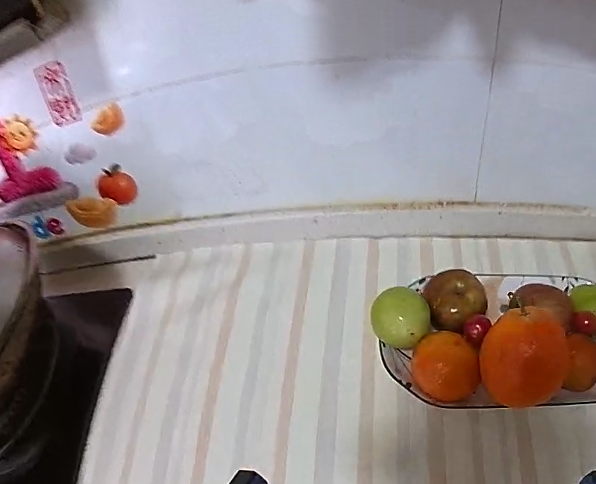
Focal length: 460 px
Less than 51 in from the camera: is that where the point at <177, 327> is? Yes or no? Yes
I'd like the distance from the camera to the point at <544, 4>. About 14 in
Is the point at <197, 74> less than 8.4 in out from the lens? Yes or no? No
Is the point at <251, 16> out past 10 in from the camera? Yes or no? Yes
